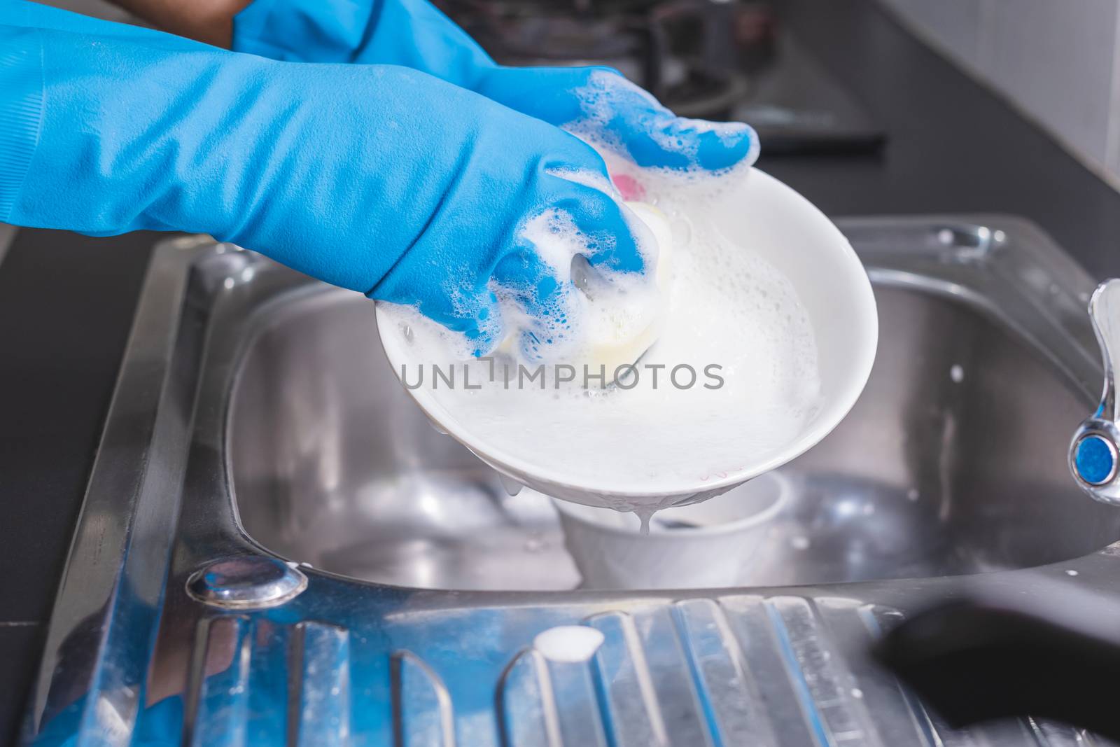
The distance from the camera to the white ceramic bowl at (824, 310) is 657 millimetres.
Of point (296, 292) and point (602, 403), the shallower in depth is point (602, 403).
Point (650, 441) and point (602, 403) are 31 millimetres apart.
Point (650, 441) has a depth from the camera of 635 millimetres.
